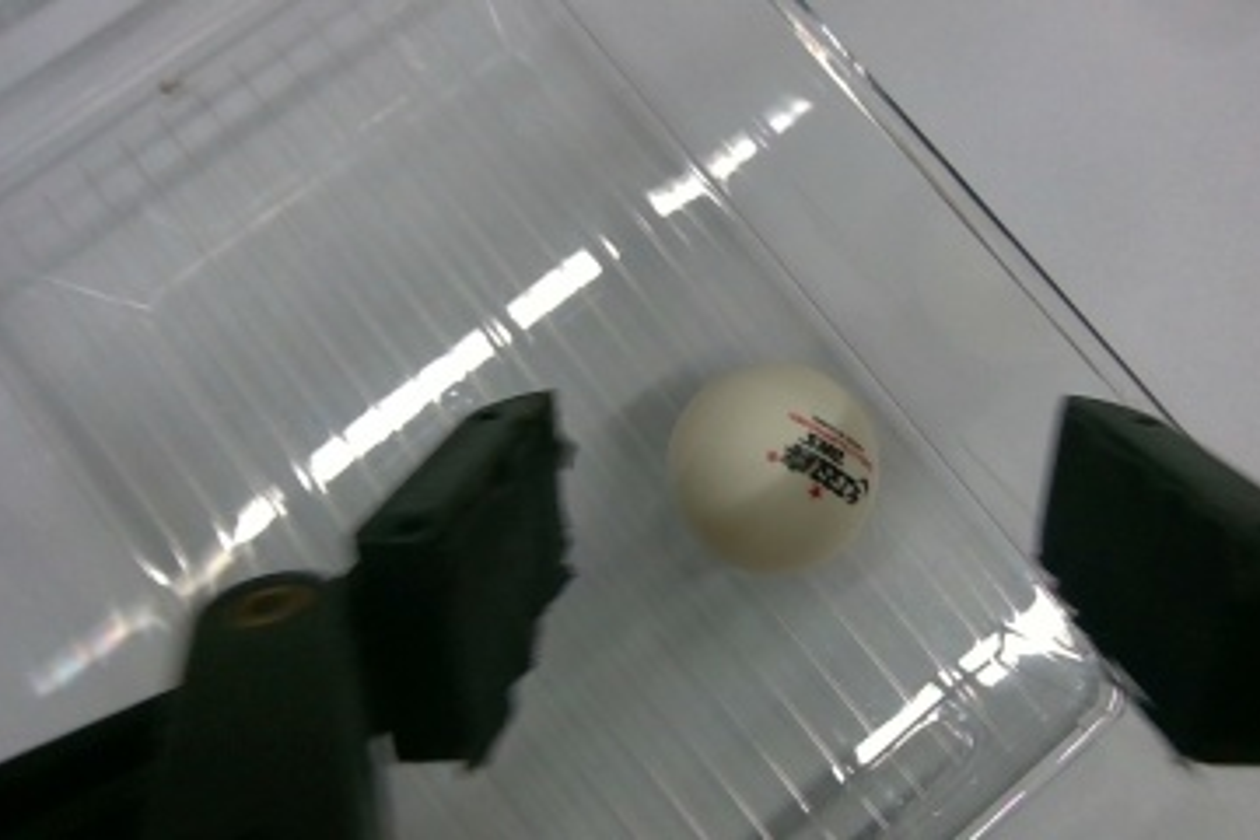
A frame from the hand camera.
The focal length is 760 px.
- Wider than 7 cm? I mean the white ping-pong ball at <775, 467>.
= No
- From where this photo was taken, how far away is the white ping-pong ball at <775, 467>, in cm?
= 12.6
